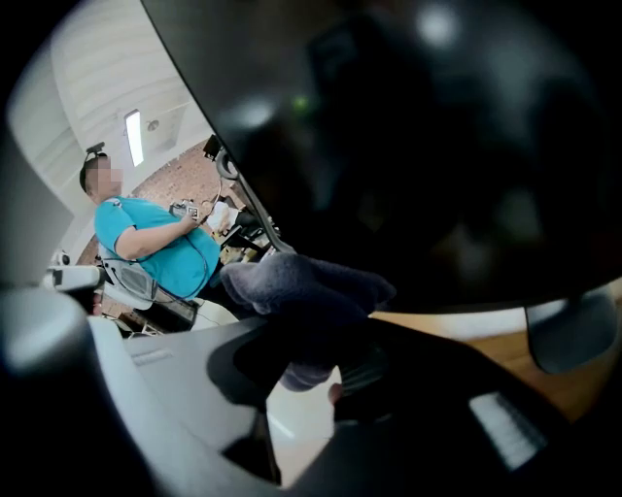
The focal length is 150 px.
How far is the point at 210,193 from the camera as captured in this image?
2762 millimetres

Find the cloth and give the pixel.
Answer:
[304,282]

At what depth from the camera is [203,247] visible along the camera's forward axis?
0.688m

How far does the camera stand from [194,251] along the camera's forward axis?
2.115ft

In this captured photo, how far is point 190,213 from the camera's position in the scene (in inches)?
23.17

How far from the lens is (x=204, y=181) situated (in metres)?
2.661

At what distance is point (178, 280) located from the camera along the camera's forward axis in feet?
1.901

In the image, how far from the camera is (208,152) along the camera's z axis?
0.642 metres

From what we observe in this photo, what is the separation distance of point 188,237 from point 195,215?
0.125m

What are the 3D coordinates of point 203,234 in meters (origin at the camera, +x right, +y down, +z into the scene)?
(-0.620, -0.050, 0.722)

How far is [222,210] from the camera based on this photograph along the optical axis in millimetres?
2157

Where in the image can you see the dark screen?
(428, 137)

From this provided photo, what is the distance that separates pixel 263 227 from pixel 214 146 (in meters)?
0.566

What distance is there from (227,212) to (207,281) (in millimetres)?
1920

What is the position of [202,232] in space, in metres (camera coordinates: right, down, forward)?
(-0.626, -0.061, 0.720)

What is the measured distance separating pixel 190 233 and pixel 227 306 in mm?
534
